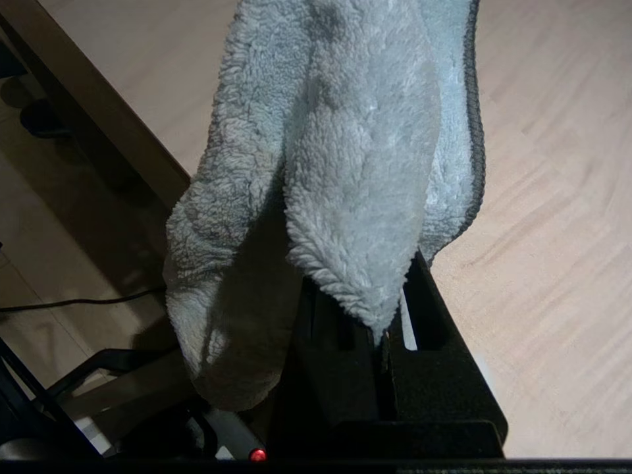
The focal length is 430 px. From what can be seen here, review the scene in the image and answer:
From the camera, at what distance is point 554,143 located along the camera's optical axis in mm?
262

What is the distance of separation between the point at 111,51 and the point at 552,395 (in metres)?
0.303

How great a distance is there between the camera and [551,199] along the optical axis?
0.254 m

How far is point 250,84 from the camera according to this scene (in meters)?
0.113

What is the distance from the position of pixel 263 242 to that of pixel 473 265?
164 millimetres

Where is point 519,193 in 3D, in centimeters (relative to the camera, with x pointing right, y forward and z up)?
(12.3, 25.3, 2.6)

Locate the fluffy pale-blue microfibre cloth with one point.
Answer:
[328,164]

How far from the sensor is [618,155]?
0.868 ft

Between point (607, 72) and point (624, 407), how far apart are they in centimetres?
21.4

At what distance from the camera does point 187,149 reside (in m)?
0.216

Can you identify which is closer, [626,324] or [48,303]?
[626,324]

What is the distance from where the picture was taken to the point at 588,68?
0.277 meters

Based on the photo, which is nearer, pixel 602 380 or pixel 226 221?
pixel 226 221

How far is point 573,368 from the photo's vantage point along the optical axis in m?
0.233

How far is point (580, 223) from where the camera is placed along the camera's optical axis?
0.252 metres

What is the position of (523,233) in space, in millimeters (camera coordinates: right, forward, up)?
(123, 248, 2)

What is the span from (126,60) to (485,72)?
8.42 inches
